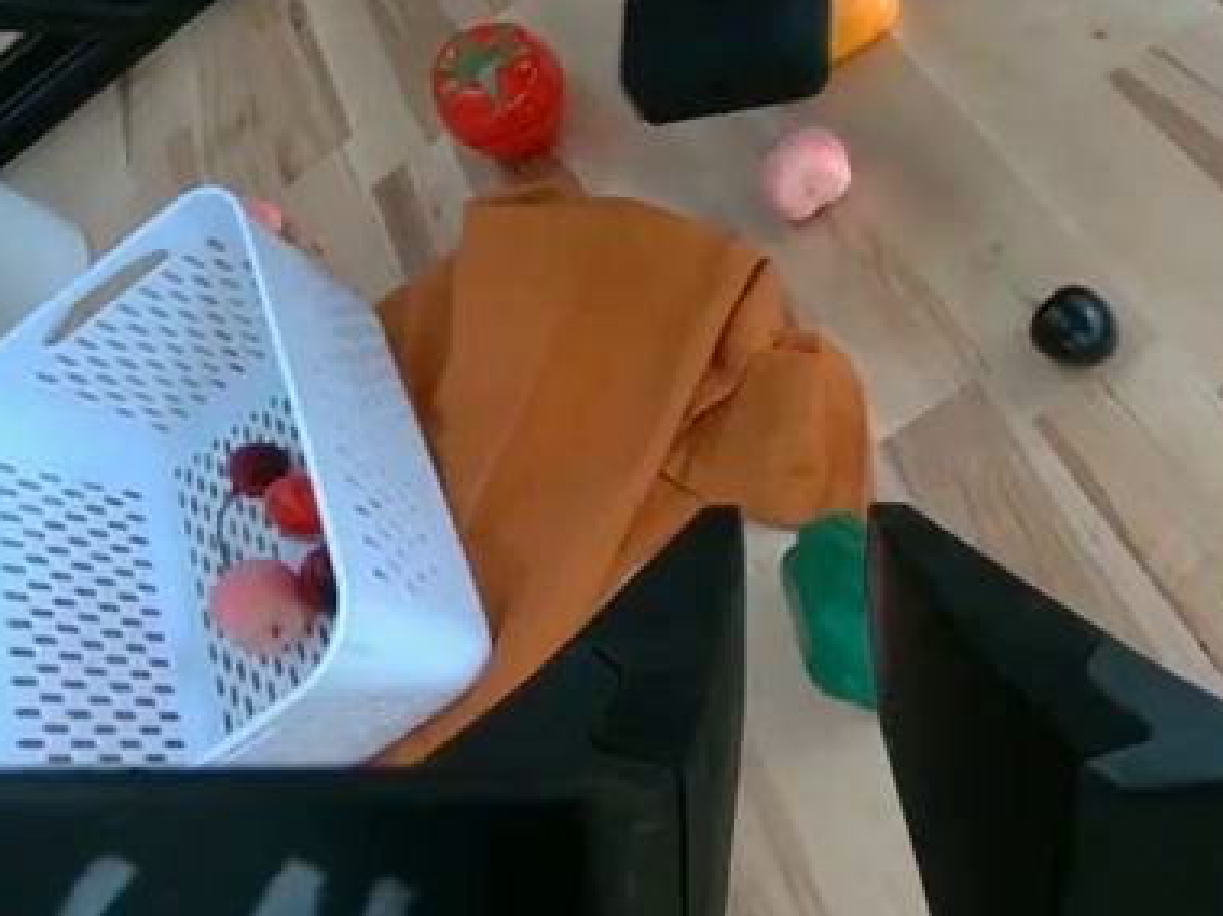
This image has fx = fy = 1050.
- If the column index for the red cherry at x=260, y=461 were accidentally copied from the red tomato at x=496, y=79, would it be too small or too large, with columns numbered left to right?
- too large
- Is it wrong to say that the red cherry at x=260, y=461 sits left of the red tomato at x=496, y=79 from the camera's point of view?
- no
- If a gradient fades the image to black at its bottom edge, which of the red cherry at x=260, y=461 or the red tomato at x=496, y=79 would be dimmed more?
- the red cherry
